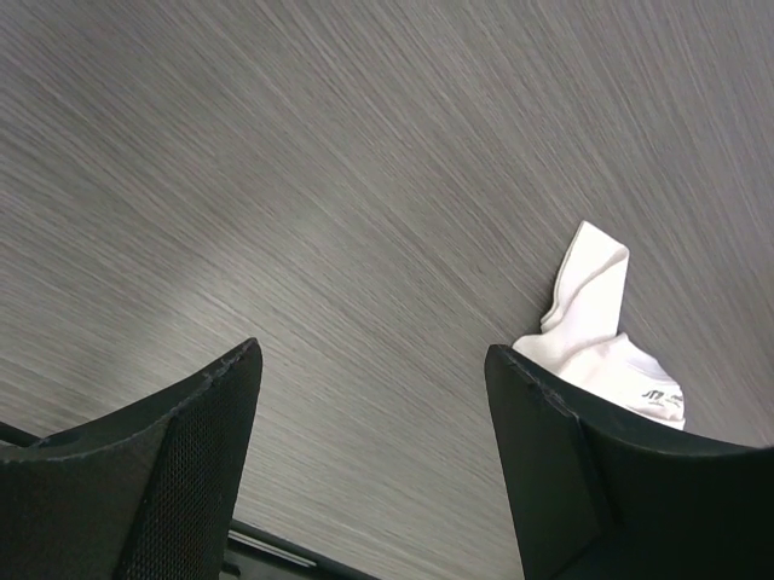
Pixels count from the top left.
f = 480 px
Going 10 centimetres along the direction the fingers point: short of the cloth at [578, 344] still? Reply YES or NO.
YES
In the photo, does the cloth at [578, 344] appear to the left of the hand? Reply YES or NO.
NO
